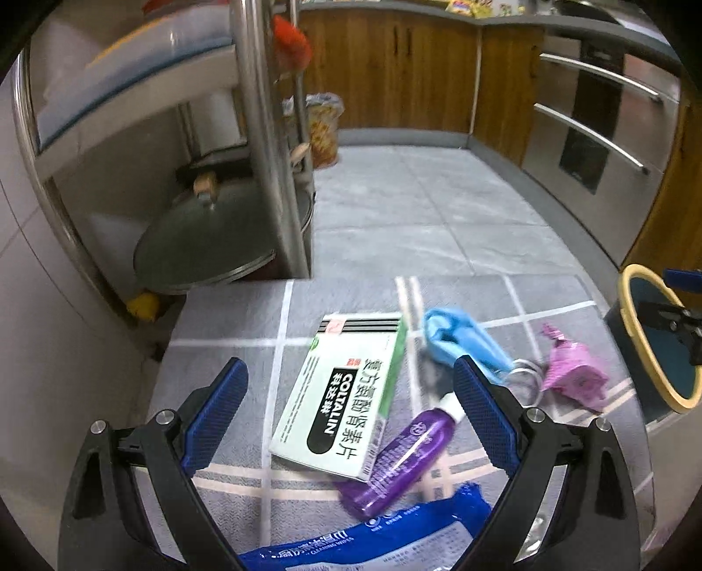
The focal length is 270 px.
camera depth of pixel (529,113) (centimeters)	70
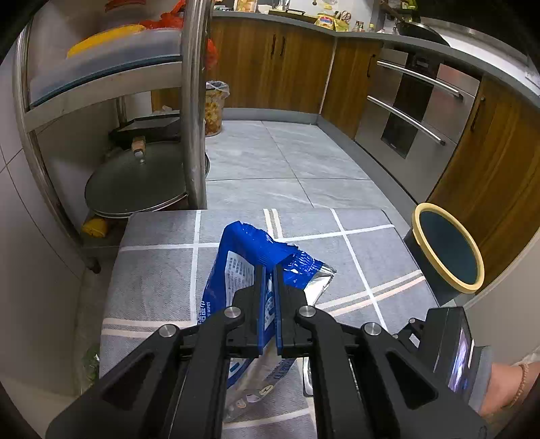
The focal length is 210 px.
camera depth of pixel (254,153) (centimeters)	100
